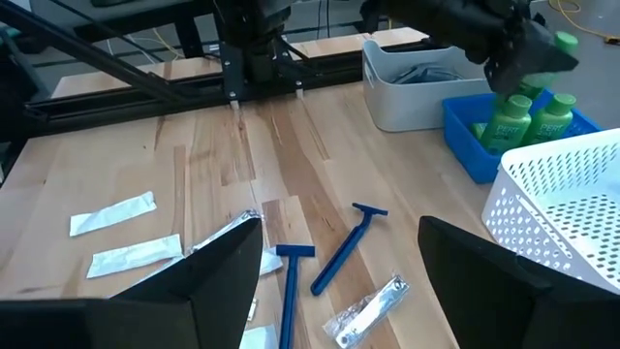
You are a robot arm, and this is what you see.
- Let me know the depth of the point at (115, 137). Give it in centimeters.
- 46.3 cm
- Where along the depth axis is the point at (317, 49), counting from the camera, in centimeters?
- 63.1 cm
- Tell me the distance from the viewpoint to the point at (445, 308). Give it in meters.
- 0.090 m
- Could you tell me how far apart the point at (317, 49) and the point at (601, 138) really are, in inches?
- 18.8 in
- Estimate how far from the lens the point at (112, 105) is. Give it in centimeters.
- 49.5 cm
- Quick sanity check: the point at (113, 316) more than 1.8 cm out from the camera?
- yes
